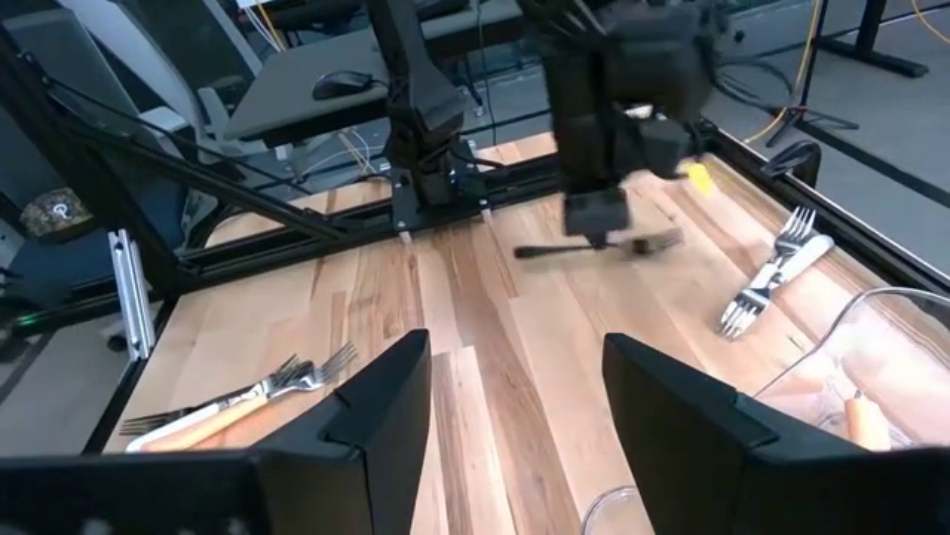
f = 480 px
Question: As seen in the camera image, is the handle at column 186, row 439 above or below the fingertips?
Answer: below

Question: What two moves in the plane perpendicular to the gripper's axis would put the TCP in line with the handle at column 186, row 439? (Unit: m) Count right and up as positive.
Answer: [-0.278, -0.238]

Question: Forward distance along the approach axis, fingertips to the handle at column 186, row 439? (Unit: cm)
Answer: 24.8

